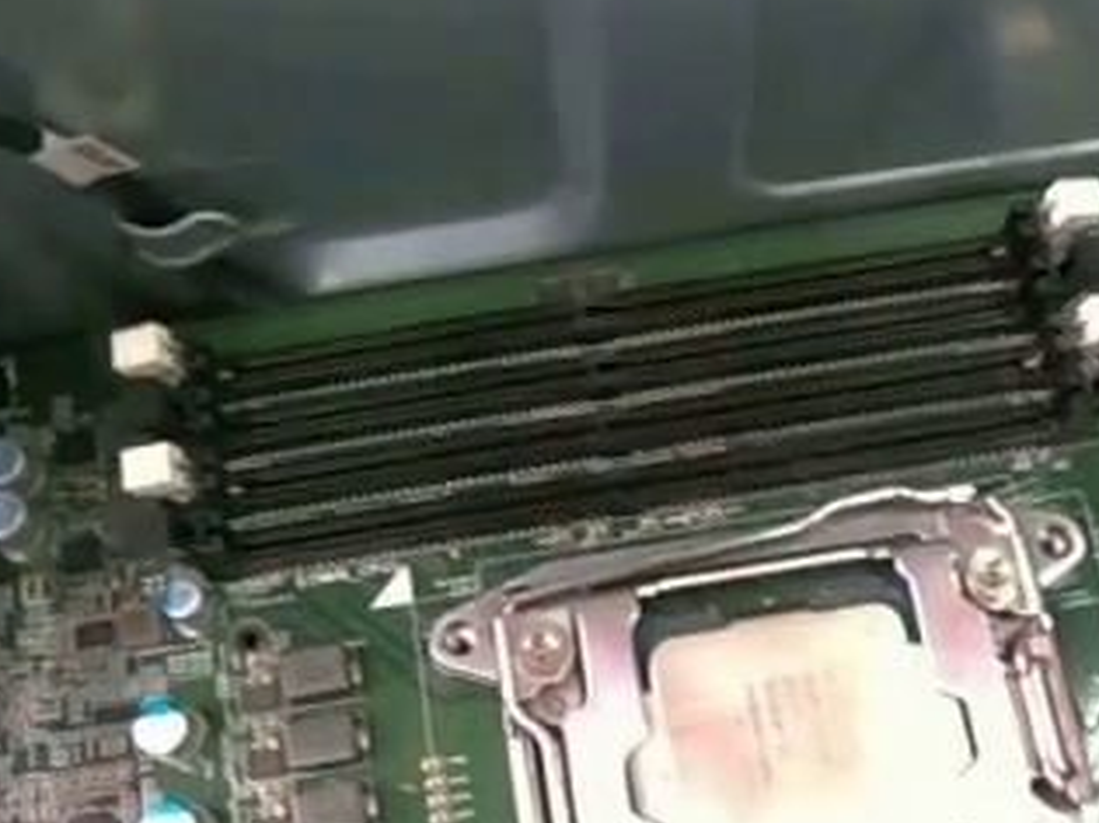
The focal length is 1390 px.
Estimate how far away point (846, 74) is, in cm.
20.2
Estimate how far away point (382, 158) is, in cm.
20.5
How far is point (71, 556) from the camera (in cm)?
21.8
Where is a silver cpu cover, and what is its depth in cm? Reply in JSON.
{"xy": [797, 741], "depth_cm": 20.1}
